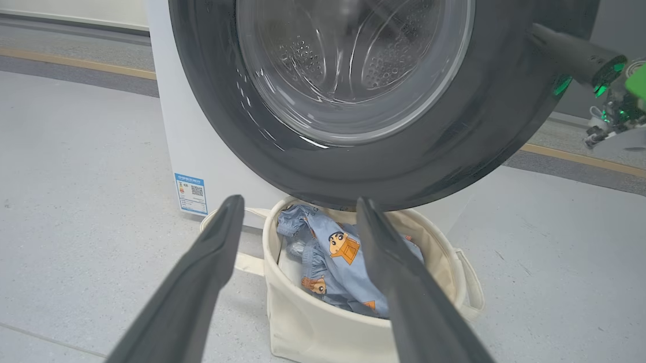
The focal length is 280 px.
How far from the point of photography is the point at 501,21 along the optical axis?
0.368 meters

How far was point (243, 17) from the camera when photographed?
44.7 centimetres

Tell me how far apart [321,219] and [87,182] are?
74.1 centimetres

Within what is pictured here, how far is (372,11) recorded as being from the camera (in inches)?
17.01

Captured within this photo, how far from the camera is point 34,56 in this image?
1.206 meters

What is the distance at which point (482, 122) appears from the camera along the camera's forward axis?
42.8 cm

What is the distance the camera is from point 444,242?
19.31 inches

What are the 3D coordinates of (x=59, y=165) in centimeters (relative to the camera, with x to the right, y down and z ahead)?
(-81.5, -5.2, 80.9)

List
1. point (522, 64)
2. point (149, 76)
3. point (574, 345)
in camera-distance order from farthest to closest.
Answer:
point (149, 76)
point (574, 345)
point (522, 64)

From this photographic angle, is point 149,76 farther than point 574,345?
Yes

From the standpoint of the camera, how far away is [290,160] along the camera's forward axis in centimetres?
51.2

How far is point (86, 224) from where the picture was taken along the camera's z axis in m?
0.655

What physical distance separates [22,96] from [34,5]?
657mm

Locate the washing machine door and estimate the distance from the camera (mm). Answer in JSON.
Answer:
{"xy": [201, 87], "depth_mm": 469}

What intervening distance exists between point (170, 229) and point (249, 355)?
377 millimetres

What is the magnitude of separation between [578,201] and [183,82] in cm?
150.0

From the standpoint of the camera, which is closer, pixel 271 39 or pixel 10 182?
pixel 271 39

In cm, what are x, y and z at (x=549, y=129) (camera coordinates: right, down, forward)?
(112.6, -25.8, 141.0)
